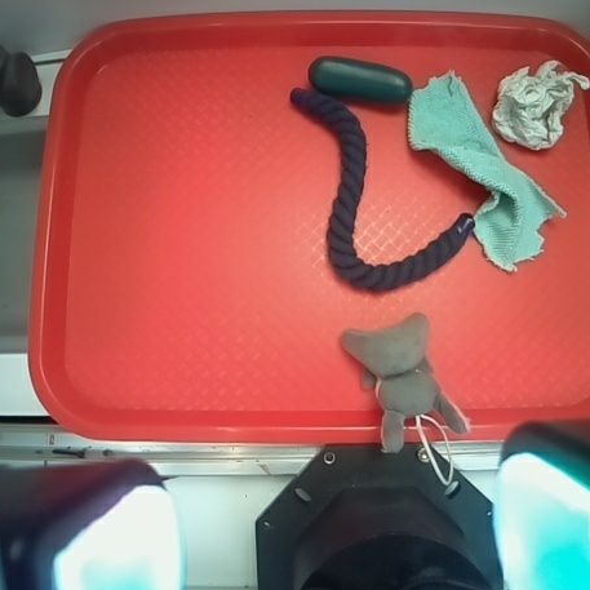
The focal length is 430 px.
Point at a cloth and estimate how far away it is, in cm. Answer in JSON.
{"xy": [483, 165], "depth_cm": 26.4}
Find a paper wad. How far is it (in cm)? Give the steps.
Location: (539, 105)
Opposite edges: (500, 82), (562, 118)
Span in pixels = √((562 - 500)² + (118 - 82)²) = 72 px
Physical span ≈ 5.1 cm
Distance = focal length · physical span / span in pixels = 430 · 5.1 / 72 = 30.5 cm
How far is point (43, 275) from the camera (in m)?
0.263
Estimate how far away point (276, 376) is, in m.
0.273
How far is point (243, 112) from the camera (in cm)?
29.0
